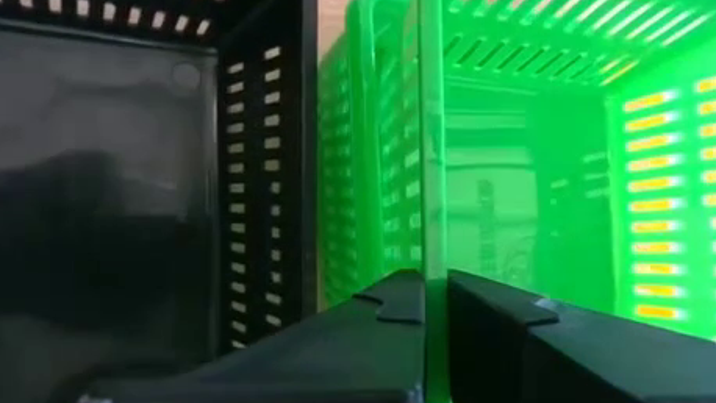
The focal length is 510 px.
Query: If I'm looking through this camera, how far away is the point at (682, 219)? Use centimetres. Round it. Leave out the unit.
Result: 20
Query: From the camera, how far is the point at (454, 294)? Use centimetres. Round it. Leave out the unit.
Result: 9
Query: So is the point at (516, 131) further from the camera than 8.9 cm, would you say?
Result: Yes
Query: For the log: distance between the point at (46, 221) and the point at (682, 219)? Use centimetres. Round it. Leave out the unit.
Result: 26
Query: Estimate how far from the lens the point at (658, 305) is. Use centimetres. Round it. Leave out the unit.
Result: 20
Query: Checking: how far is the point at (562, 210) from my camera right now? Use centimetres. Round it. Leave out the unit.
Result: 21
Query: Report the depth value at the point at (46, 221). Use centimetres. Round it. Leave out the unit.
Result: 21
Query: Guess how far the point at (712, 60) is from the lens. Use centimetres. Round it. Leave out the unit.
Result: 19
